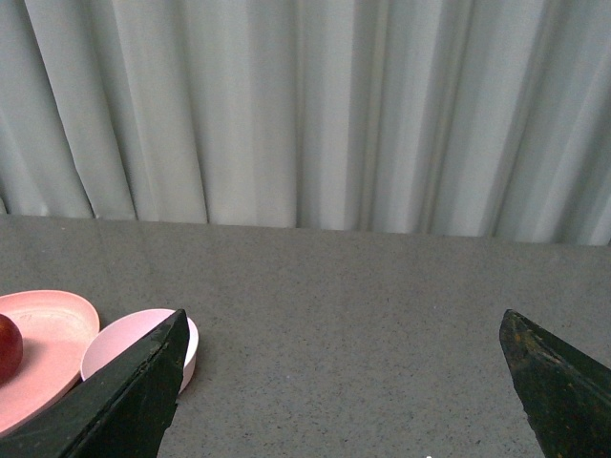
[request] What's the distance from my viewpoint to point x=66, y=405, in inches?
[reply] 2.6 inches.
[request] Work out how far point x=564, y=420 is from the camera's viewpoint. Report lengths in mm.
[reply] 78 millimetres.
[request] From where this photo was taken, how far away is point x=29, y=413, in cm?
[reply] 37.6 centimetres.
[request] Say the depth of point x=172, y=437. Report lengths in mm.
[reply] 373 millimetres.
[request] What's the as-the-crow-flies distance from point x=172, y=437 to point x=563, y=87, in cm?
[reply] 74.4 centimetres.
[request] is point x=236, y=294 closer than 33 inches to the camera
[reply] Yes.
